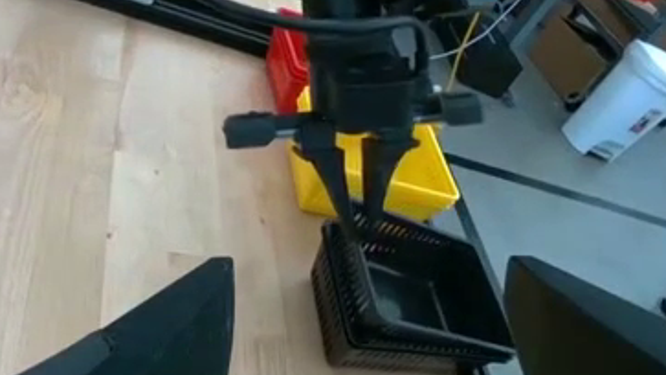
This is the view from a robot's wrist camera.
Tell me the distance from the camera to pixel (439,350). Use centimeters. Digits only.
=> 44.6
Tell me the distance from the camera to pixel (380,261). Use centimeters. Digits only.
=> 52.4
Tell me the distance from the camera to pixel (4,282). Use centimeters. Digits only.
=> 37.2
Tell me the distance from the camera to pixel (155,52). Use centimeters. Digits only.
=> 60.7
Tell me the distance from the camera to pixel (186,352). Use centimeters. Digits only.
=> 7.7
Tell me the distance from the camera to pixel (15,254). Use centimeters. Digits only.
=> 38.7
